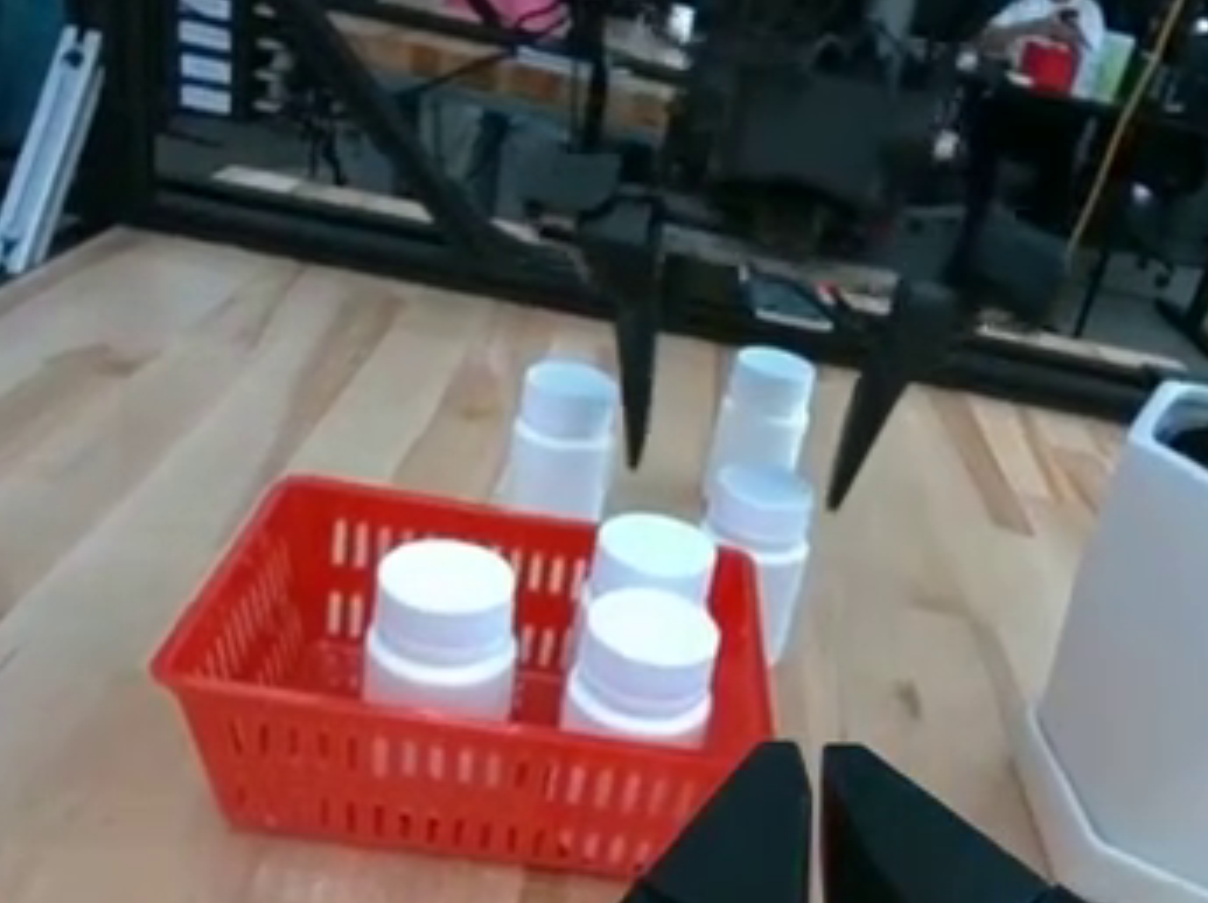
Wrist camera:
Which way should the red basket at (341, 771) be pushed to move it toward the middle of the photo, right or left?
right

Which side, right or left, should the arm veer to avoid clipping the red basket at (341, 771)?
right

